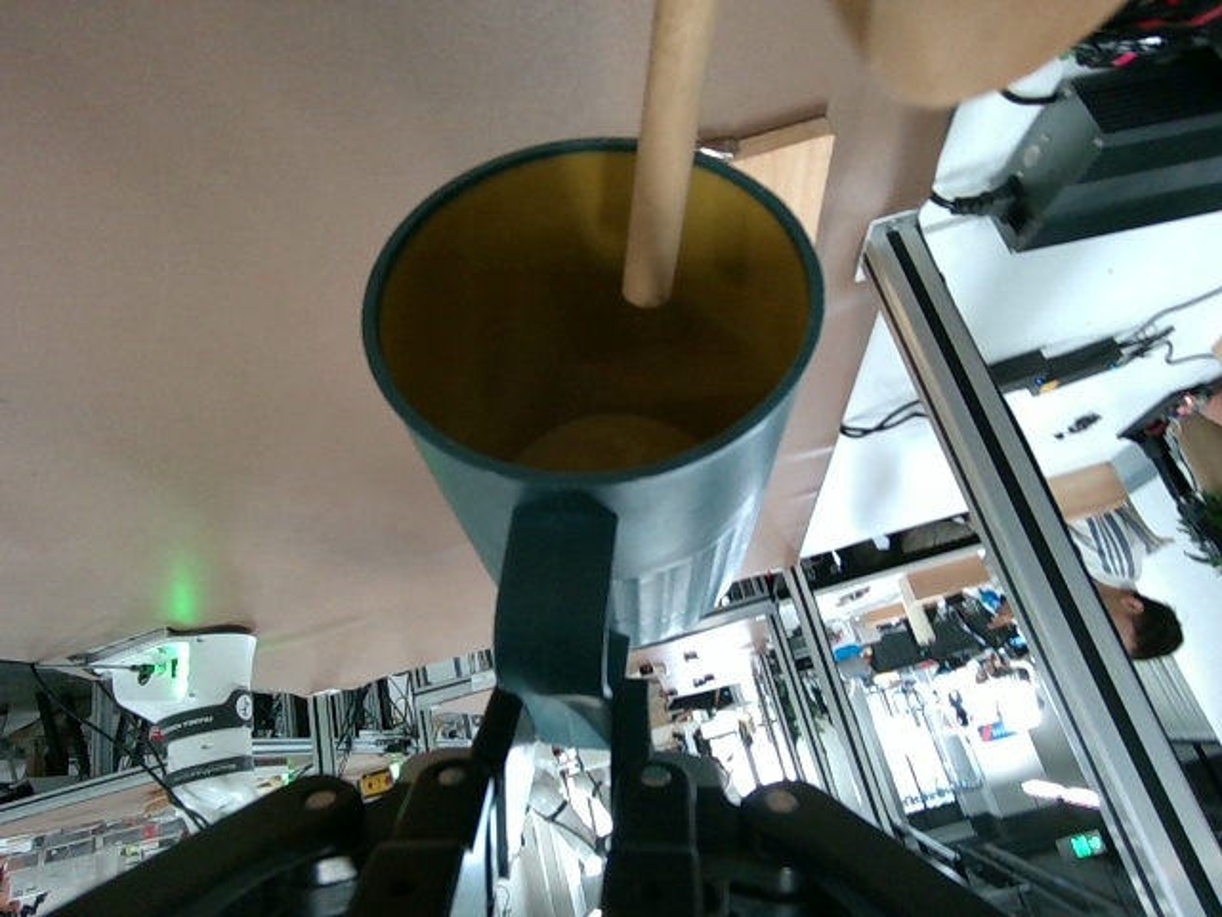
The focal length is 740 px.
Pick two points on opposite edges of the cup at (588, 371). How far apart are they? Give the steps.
True size ≈ 7.6 cm
Edges: (365, 296), (781, 436)
Apparent size = √((781 - 365)² + (436 - 296)²) = 439 px
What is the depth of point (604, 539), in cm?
11.5
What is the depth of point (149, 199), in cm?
39.5
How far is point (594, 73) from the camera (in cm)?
39.3
